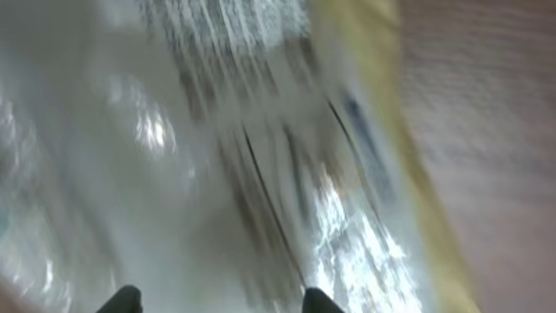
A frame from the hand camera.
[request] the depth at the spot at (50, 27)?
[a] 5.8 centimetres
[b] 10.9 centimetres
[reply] [b]
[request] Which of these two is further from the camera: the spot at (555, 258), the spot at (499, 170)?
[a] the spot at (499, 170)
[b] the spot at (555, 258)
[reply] [b]
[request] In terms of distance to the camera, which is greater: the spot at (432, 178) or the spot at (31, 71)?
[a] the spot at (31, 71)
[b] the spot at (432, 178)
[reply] [b]
